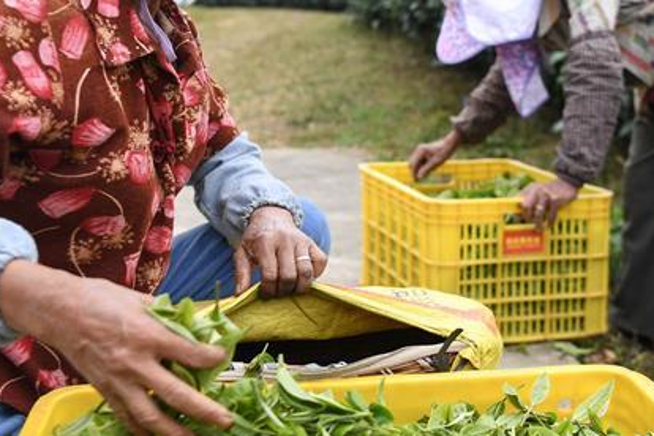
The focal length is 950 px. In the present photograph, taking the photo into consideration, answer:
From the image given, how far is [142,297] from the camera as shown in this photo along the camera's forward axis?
120 centimetres

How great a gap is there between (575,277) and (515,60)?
0.81 meters

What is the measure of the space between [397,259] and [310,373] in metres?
1.91

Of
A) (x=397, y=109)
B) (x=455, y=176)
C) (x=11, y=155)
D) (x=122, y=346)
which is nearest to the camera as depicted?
(x=122, y=346)

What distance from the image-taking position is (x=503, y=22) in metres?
3.11

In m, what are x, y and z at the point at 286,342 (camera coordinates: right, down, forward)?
(-0.08, 0.24, 1.87)

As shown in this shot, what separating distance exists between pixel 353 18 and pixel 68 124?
39.5 ft

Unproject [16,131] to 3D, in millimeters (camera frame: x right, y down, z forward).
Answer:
(-455, -127, 1399)

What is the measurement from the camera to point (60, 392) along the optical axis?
1438mm

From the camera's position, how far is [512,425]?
149 cm

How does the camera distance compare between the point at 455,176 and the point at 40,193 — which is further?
the point at 455,176

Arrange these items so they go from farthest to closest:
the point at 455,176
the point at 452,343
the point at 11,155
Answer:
1. the point at 455,176
2. the point at 452,343
3. the point at 11,155

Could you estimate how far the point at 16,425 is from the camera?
61.7 inches

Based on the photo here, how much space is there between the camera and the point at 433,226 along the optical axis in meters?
3.20

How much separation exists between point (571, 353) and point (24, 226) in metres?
2.35

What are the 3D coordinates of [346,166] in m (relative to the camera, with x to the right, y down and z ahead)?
(0.15, -0.38, 7.03)

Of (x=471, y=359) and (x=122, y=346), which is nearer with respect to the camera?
(x=122, y=346)

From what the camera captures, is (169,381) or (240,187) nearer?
(169,381)

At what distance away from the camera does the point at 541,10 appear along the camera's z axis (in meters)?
3.22

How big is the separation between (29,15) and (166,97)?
36 cm

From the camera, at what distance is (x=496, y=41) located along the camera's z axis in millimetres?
3100

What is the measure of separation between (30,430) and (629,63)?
2663 mm

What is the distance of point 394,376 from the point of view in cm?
160
